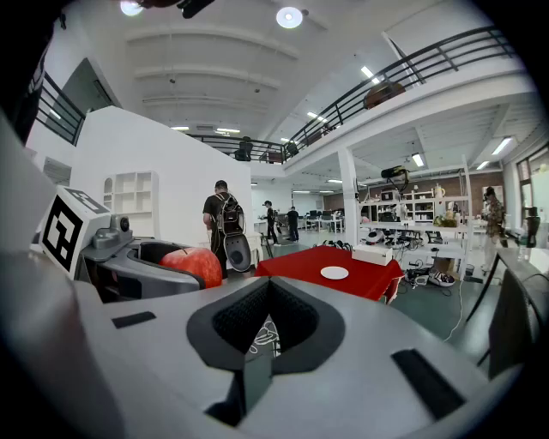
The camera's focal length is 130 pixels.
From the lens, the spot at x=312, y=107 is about 4.76 m away.
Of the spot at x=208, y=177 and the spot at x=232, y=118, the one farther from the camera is the spot at x=232, y=118.
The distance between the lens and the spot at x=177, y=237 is 1.89 m.
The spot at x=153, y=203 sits 1.64 m from the camera.
